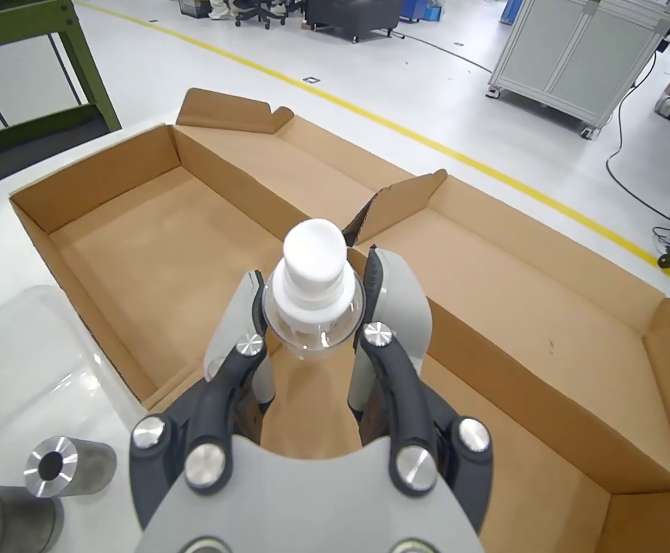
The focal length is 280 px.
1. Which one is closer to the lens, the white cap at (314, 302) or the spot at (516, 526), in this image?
Looks like the white cap at (314, 302).
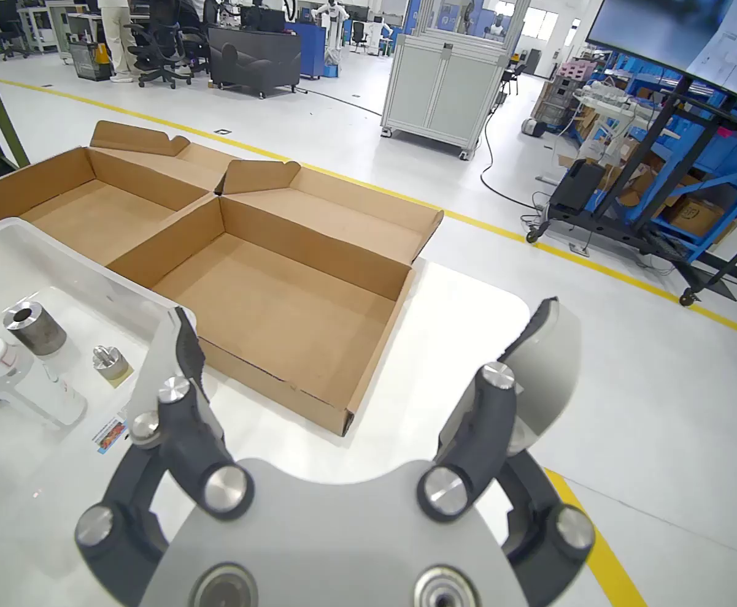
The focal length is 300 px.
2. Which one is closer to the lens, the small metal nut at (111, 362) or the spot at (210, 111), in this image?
Looks like the small metal nut at (111, 362).
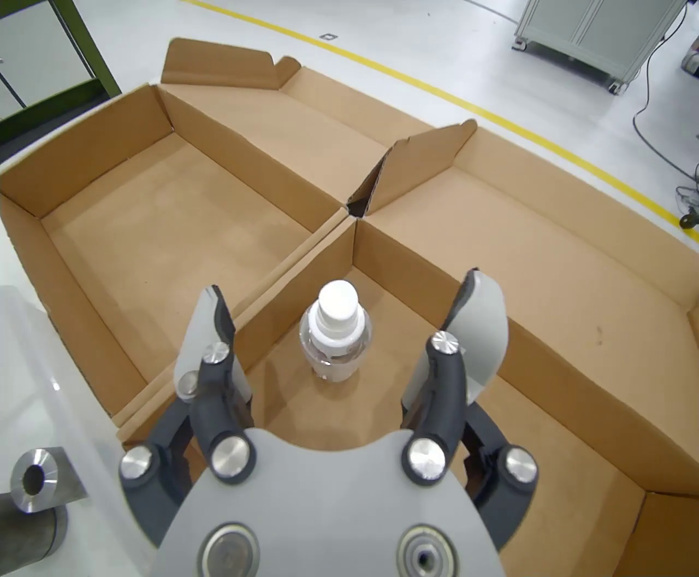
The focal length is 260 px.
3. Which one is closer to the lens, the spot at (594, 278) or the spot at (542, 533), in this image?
Looks like the spot at (542, 533).
